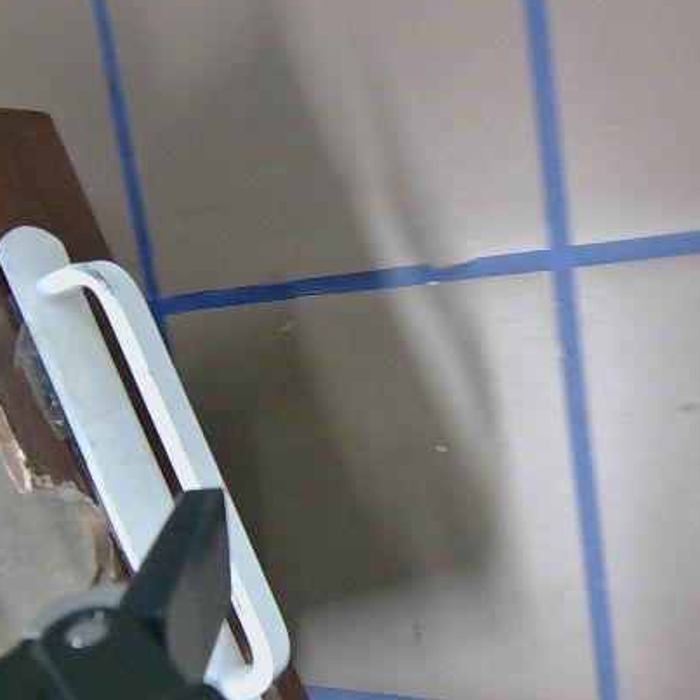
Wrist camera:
tool tip to the handle at 129,452, distance please
Roughly is fine. Answer: 159 mm
